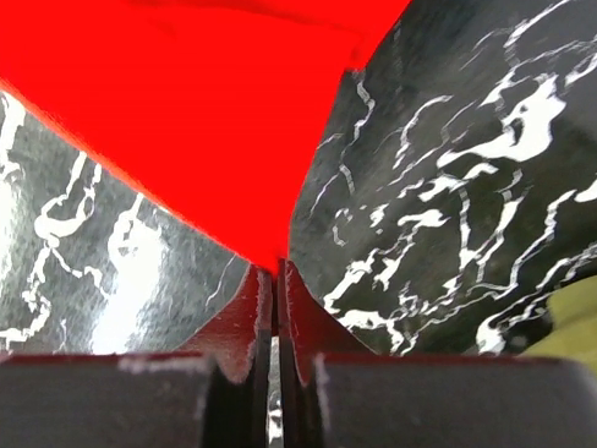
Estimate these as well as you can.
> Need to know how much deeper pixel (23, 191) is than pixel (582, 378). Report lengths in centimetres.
20.7 centimetres
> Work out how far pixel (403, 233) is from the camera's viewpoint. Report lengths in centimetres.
25.3 centimetres
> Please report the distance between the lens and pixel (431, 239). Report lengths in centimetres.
25.6 centimetres
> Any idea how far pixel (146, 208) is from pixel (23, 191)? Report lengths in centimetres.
6.4 centimetres
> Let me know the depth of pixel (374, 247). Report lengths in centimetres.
25.9 centimetres
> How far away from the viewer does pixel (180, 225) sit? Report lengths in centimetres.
25.3 centimetres
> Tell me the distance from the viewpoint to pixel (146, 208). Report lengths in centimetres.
24.7 centimetres
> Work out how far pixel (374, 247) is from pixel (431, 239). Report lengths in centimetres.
3.0 centimetres
